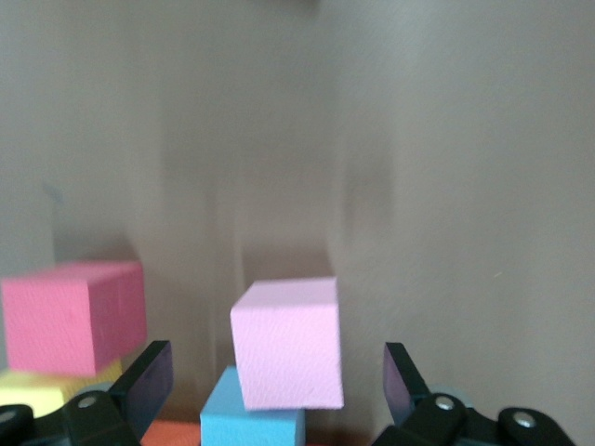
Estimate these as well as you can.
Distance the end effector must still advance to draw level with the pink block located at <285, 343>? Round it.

0.04 m

